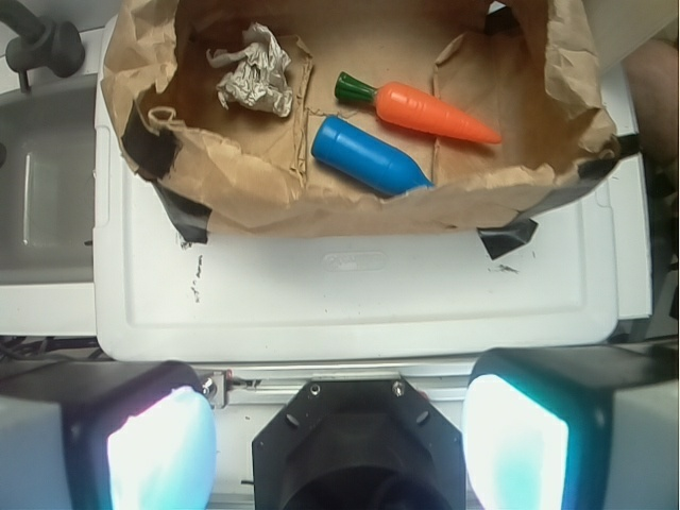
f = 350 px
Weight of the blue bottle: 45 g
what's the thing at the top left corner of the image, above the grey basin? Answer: It looks like a dark grey faucet.
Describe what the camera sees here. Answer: An open brown paper bag with a few items in it, including a toy carrot and a blue bottle, sits on a white plastic surface in front of a gripper.
How far off is the point at <351, 292> from whoever took this picture (mm)? Tell me briefly. Answer: Estimated at 266 millimeters.
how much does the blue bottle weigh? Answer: 45 g
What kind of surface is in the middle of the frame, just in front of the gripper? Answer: It's a smooth white plastic surface with rounded corners.
